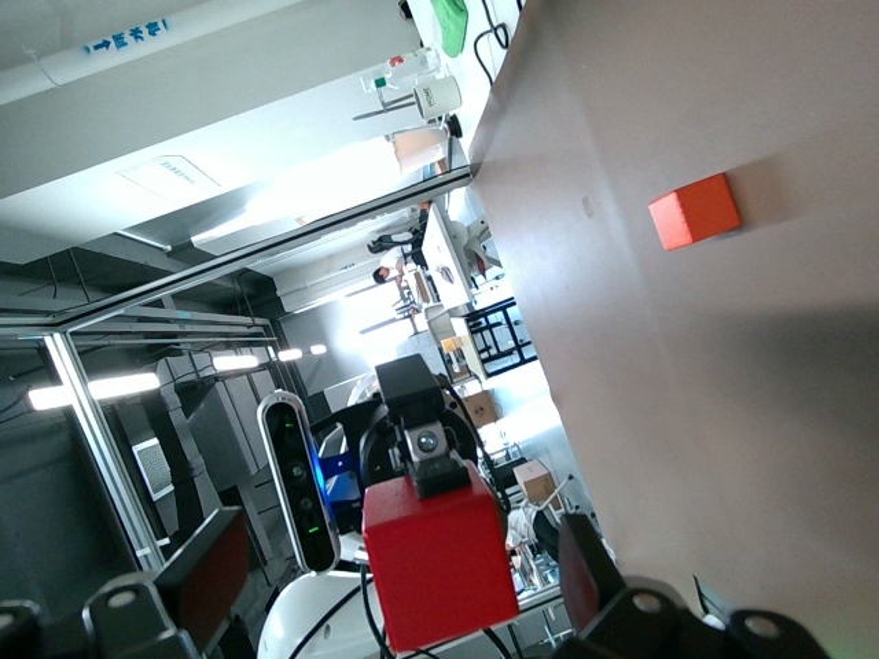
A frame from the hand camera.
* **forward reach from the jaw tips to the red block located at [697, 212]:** 307mm
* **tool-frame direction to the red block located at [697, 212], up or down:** up
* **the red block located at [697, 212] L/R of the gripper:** right
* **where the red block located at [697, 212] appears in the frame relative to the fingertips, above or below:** above
